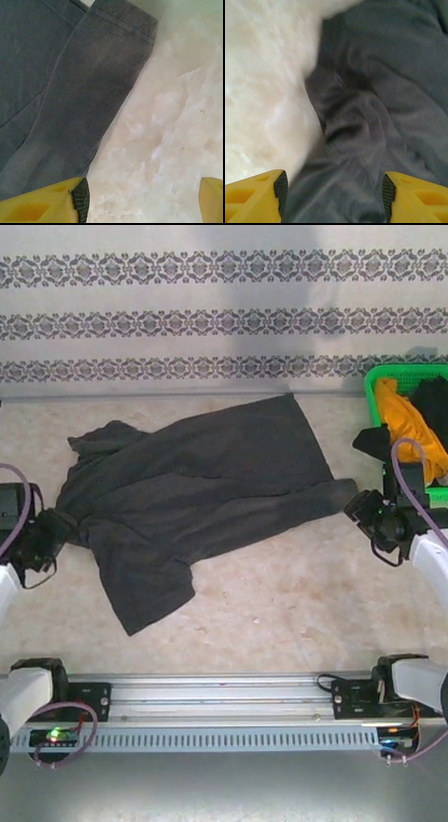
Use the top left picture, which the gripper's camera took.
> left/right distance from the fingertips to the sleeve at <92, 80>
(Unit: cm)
left: 5.3 cm
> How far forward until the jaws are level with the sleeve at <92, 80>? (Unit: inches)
about 6.1 in
